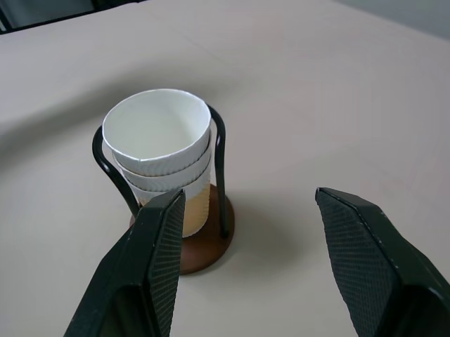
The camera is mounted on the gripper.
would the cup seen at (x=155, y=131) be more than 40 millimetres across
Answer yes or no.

Yes

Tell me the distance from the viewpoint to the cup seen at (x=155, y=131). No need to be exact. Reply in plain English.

Measured from the camera, the cup seen at (x=155, y=131) is 213 millimetres away.

